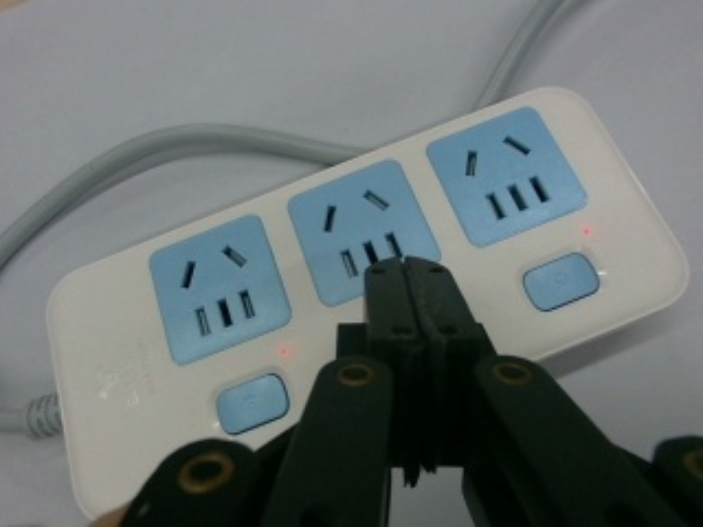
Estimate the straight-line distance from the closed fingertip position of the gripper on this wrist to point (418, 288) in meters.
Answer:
0.023

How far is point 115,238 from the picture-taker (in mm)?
174

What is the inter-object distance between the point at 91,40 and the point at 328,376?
0.678 ft

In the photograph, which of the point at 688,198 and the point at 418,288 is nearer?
the point at 418,288

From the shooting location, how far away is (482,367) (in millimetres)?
71

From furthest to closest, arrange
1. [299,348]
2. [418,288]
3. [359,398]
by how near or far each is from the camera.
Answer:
1. [299,348]
2. [418,288]
3. [359,398]

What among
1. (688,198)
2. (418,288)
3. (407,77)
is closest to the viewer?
(418,288)

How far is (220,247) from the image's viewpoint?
134 mm

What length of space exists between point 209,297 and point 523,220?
0.284 ft

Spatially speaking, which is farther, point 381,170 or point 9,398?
point 9,398

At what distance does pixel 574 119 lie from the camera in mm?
133

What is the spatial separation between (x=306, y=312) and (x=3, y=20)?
0.209 m

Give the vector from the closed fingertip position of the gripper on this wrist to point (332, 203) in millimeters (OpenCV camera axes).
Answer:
(-18, -24, 20)

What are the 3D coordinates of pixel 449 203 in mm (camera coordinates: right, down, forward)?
(27, -17, 130)

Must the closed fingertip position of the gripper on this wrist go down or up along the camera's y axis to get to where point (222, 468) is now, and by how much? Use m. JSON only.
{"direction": "down", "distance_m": 0.017}

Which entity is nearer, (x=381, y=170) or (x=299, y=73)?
(x=381, y=170)

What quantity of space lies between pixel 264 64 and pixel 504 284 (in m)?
0.132

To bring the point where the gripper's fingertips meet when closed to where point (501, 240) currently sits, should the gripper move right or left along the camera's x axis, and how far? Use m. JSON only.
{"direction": "right", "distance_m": 0.027}

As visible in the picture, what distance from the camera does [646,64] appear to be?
0.554 ft

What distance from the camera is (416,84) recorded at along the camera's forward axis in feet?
0.585

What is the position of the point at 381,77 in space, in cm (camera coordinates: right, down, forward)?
(1.1, -7.1, 18.1)

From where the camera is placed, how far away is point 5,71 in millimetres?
206

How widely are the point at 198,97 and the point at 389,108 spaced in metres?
0.076

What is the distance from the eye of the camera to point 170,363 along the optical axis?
0.126 metres

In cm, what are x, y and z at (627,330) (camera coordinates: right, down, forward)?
(8.4, 2.0, 14.2)

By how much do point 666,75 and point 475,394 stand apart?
0.161 m

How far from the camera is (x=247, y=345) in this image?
0.125m
